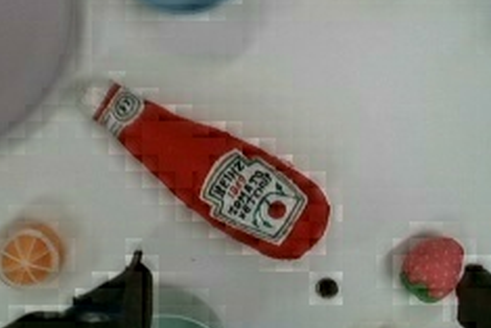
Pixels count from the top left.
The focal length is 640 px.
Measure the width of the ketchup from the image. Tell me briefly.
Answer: Maybe 0.060 meters.
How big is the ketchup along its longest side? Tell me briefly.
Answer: close to 0.206 meters
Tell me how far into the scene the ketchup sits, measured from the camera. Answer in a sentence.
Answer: That's 0.470 meters.
